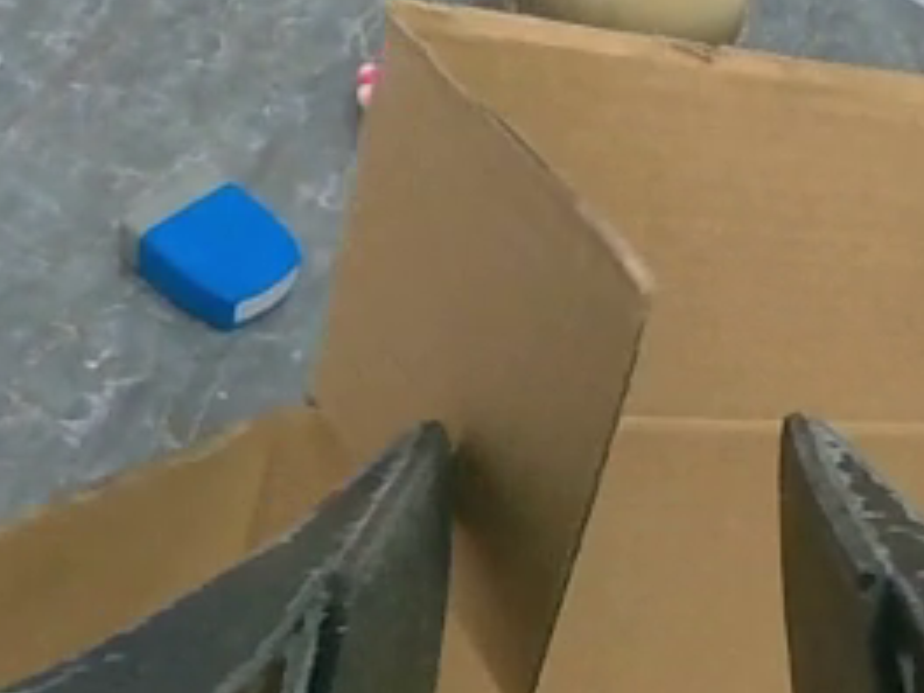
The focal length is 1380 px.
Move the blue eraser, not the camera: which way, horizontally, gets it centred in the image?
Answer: right
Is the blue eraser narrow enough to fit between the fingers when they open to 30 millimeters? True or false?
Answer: False.
